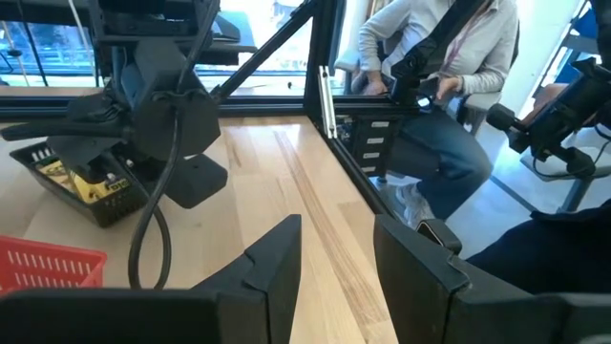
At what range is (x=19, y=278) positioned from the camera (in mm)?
282

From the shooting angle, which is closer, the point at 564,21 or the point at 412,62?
the point at 412,62

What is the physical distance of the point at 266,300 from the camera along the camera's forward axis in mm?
56

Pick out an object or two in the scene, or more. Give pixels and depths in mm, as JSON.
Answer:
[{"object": "seated person", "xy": [483, 57], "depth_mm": 1014}]

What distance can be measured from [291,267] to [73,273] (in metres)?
0.29

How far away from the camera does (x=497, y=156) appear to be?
2.51 metres

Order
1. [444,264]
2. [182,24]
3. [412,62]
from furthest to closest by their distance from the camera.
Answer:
1. [412,62]
2. [182,24]
3. [444,264]

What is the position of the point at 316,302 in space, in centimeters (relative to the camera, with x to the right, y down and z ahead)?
(0.8, 13.0, 31.6)

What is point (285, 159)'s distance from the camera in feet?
1.76

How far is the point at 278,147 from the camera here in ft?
1.85

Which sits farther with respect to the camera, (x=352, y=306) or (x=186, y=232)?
(x=186, y=232)

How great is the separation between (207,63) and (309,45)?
15.48 inches

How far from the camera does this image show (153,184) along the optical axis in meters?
0.31

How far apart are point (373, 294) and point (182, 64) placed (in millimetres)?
285

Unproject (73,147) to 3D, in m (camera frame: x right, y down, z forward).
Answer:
(-0.199, -0.023, 0.259)

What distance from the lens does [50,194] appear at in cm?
39.7

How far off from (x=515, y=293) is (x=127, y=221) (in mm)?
413

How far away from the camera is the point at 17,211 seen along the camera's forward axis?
36.7 centimetres
